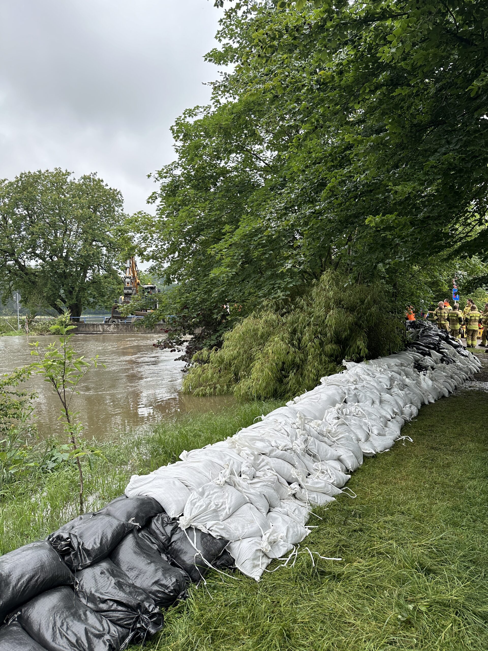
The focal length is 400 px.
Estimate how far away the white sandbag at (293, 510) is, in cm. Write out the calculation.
Endpoints: (279, 502), (309, 517)
Real size ~ 21.0 cm
Size in pixels = sqrt((309 - 279)**2 + (517 - 502)**2) = 34 px
Distance from the camera = focal length * real size / size in pixels = 400 * 21.0 / 34 = 247.1 cm
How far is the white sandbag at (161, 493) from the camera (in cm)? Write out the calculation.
Endpoints: (131, 478), (185, 502)
Real size ~ 33.0 cm
Size in pixels = sqrt((185 - 131)**2 + (502 - 478)**2) = 59 px
Distance from the camera = focal length * real size / size in pixels = 400 * 33.0 / 59 = 223.7 cm
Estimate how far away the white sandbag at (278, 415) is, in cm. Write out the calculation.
Endpoints: (266, 415), (296, 418)
Real size ~ 27.6 cm
Size in pixels = sqrt((296 - 266)**2 + (418 - 415)**2) = 30 px
Distance from the camera = focal length * real size / size in pixels = 400 * 27.6 / 30 = 368.0 cm
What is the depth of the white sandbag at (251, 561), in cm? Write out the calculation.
Endpoints: (235, 541), (258, 580)
Real size ~ 23.8 cm
Size in pixels = sqrt((258 - 235)**2 + (580 - 541)**2) = 45 px
Distance from the camera = focal length * real size / size in pixels = 400 * 23.8 / 45 = 211.6 cm
